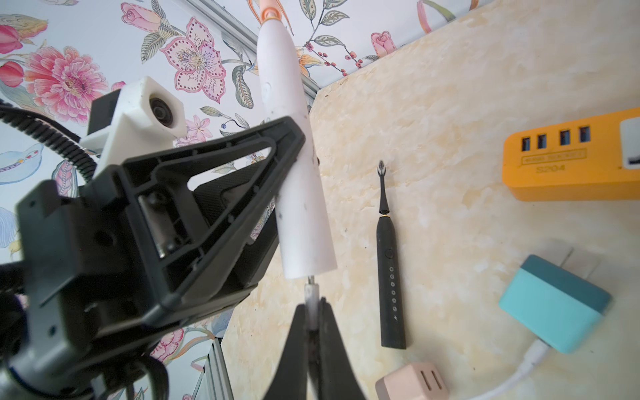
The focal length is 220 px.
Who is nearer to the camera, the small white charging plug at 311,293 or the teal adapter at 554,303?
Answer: the small white charging plug
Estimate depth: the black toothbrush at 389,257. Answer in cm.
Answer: around 25.7 cm
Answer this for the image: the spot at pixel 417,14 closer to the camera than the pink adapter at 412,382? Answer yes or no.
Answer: no
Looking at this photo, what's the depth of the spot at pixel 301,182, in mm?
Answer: around 94 mm
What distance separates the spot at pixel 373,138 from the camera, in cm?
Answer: around 38.0 cm
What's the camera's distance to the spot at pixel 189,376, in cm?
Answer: around 60.6 cm
